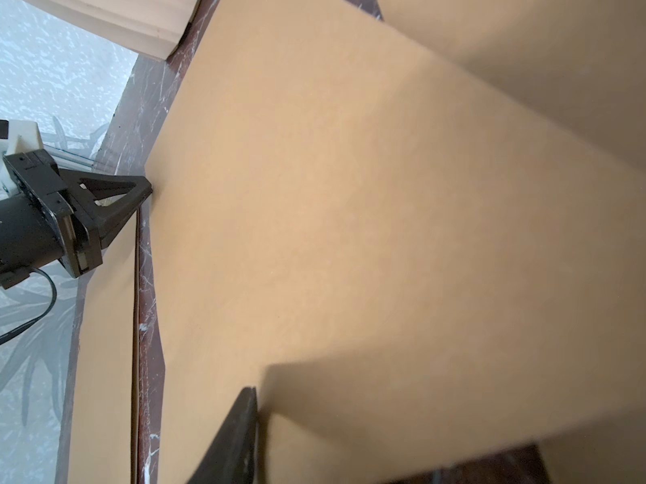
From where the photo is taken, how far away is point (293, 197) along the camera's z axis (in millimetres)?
113

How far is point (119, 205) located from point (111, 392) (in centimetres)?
18.3

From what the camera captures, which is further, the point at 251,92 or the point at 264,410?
the point at 251,92

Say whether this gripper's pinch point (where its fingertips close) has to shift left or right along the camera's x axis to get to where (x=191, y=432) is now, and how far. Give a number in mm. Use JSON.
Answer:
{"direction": "left", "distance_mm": 64}

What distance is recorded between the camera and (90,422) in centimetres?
28.8

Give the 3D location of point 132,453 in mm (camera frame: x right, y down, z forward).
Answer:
(-163, 169, 214)

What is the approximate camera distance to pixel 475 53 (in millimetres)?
88

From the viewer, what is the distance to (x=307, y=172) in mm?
111

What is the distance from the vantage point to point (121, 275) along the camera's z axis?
0.316 metres

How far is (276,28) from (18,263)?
249 mm

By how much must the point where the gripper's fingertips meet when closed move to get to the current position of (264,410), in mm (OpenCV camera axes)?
(-14, 15, 17)

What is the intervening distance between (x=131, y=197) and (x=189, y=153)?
3.47 inches

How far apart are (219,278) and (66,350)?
61.2 centimetres

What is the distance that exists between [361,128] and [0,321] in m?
0.728

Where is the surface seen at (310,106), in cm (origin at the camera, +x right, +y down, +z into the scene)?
(-0.6, -5.5, 11.8)

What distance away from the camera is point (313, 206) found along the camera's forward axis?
105 millimetres

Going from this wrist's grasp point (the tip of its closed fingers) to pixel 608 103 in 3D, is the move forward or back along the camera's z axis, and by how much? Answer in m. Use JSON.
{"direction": "back", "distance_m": 0.023}

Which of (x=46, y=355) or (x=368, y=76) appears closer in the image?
(x=368, y=76)

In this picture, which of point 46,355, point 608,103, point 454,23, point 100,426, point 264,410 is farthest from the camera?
point 46,355

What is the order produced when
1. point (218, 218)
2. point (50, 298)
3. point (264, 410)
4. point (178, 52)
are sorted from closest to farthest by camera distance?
point (264, 410), point (218, 218), point (178, 52), point (50, 298)

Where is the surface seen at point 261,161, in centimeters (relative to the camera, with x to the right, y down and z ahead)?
(-3.2, -3.9, 13.7)

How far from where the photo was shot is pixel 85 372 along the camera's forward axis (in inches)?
13.23

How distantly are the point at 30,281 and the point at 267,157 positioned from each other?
2.251ft

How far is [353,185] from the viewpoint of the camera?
95mm

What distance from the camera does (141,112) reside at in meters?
0.389

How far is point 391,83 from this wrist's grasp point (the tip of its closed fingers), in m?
0.106

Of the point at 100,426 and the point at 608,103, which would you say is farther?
the point at 100,426
